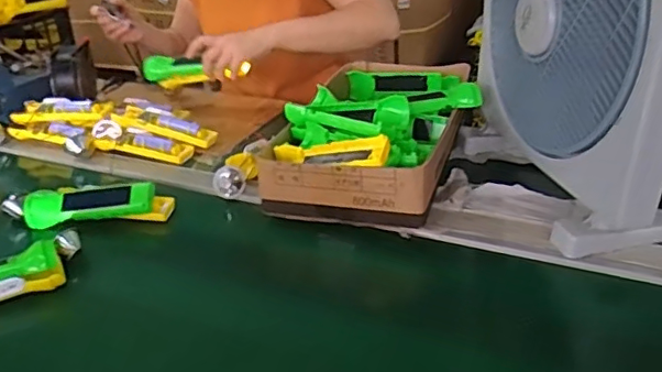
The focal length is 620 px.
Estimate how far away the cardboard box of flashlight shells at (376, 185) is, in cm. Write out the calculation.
Edges: (258, 154), (450, 154)
True span ≈ 26.5 cm
Span in the image = 450 − 258 = 192 px
Depth = focal length × true span / span in the image = 620 × 26.5 / 192 = 85.6 cm
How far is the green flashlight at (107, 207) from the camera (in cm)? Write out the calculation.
Edges: (21, 209), (174, 200)
True span ≈ 20.1 cm
Span in the image = √((174 − 21)² + (209 − 200)²) = 153 px
Depth = focal length × true span / span in the image = 620 × 20.1 / 153 = 81.5 cm
